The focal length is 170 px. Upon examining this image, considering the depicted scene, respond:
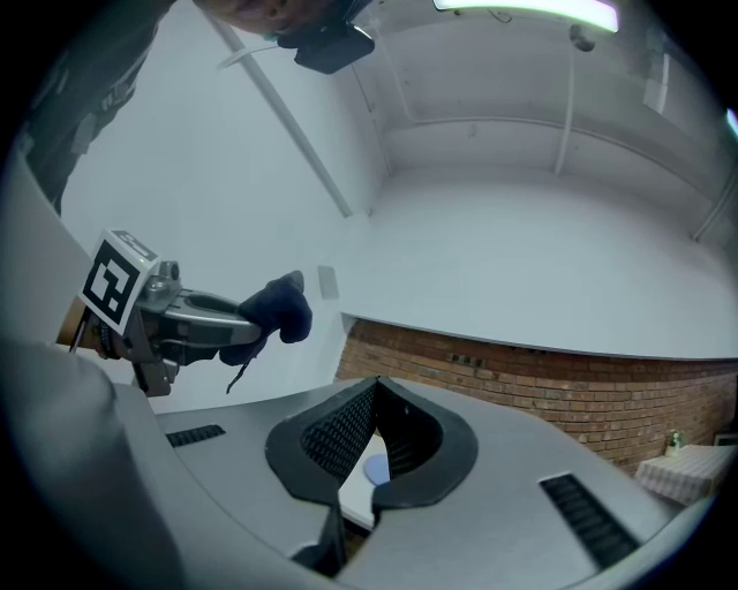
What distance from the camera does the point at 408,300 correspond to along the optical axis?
945 millimetres

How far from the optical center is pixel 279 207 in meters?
0.780

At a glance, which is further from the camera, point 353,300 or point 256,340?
point 353,300

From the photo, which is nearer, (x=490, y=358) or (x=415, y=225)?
(x=490, y=358)

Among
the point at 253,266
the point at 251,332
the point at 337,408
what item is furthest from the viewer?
the point at 253,266

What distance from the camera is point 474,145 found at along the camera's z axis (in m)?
1.085

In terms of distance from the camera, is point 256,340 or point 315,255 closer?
point 256,340

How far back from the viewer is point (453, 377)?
0.834 m

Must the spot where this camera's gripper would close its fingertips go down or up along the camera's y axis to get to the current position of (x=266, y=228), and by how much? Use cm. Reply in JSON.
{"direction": "up", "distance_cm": 36.7}

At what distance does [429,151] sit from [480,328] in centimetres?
157.0

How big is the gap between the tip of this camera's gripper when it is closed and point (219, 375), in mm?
801

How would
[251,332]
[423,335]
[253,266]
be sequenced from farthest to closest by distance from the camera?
1. [423,335]
2. [253,266]
3. [251,332]

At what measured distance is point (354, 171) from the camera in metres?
1.172

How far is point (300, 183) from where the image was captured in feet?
2.794

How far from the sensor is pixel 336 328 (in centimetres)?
113.2

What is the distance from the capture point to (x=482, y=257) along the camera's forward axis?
87.5 centimetres

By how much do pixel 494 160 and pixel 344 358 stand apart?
6.675 feet

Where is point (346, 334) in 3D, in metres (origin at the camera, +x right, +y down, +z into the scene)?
(-0.182, 0.290, 1.203)

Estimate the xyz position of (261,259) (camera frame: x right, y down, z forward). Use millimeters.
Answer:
(-525, -160, 737)

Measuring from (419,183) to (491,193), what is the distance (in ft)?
2.005

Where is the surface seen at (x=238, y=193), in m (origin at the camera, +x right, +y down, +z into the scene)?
(-0.593, -0.445, 0.596)

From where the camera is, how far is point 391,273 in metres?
1.063

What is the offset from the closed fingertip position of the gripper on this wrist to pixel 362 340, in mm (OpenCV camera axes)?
(-59, 263, 1045)

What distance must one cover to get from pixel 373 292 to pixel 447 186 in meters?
1.061

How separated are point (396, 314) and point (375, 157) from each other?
1.418 metres

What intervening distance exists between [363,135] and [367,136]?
0.054 m

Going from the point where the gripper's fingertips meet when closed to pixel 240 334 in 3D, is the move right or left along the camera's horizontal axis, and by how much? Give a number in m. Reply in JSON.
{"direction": "left", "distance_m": 0.119}
